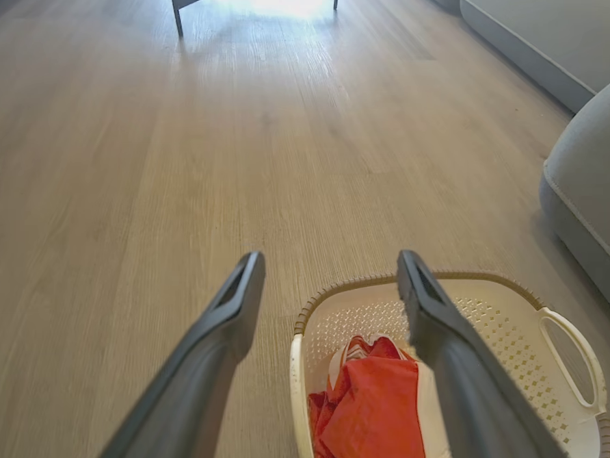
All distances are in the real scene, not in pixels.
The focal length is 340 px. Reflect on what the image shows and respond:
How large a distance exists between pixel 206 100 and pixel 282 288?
23.54 inches

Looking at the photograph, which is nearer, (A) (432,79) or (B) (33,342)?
(B) (33,342)

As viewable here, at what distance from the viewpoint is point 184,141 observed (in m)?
0.783

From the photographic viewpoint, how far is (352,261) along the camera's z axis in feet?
1.913

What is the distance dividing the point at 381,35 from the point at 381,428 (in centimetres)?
134.5

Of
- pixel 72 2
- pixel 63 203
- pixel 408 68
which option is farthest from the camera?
pixel 72 2

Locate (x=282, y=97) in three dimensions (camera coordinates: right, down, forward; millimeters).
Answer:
(-62, -362, 926)

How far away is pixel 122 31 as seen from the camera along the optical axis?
114.4 cm

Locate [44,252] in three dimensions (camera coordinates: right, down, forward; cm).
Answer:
(-42.6, 3.8, 58.7)

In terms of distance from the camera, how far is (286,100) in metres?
0.918

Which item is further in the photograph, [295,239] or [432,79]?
[432,79]

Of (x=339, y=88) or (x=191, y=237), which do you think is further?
(x=339, y=88)

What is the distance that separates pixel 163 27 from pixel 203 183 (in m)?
0.821

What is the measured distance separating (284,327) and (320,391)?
0.379 ft

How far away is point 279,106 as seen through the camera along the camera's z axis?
898 millimetres

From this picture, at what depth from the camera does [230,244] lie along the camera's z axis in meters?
0.603

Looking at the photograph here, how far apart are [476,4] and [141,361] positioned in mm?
1612

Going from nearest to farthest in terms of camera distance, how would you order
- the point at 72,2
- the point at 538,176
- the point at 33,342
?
the point at 33,342
the point at 538,176
the point at 72,2

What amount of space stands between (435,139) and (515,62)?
2.047ft

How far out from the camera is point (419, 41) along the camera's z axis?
1248 mm

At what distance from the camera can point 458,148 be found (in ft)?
2.680

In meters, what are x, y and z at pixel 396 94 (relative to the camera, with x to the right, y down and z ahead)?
(0.273, -0.403, 0.972)

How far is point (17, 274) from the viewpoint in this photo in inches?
22.05
